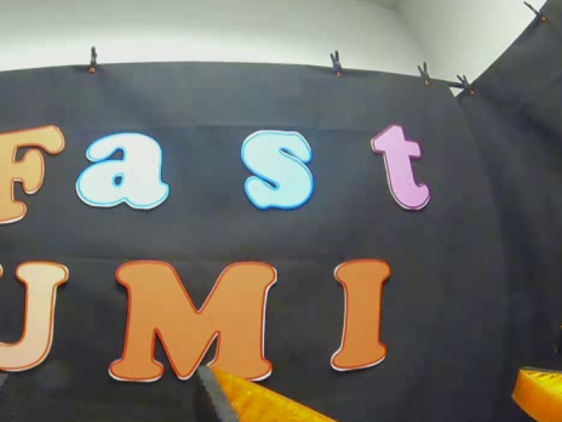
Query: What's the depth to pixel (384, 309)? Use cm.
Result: 86.2 centimeters
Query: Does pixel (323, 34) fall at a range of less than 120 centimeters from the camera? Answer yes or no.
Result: no
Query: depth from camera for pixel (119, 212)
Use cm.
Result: 79.4 centimeters
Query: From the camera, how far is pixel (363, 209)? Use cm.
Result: 93.1 centimeters
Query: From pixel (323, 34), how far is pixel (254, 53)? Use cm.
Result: 49.7 centimeters
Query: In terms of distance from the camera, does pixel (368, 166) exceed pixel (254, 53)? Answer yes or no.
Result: no
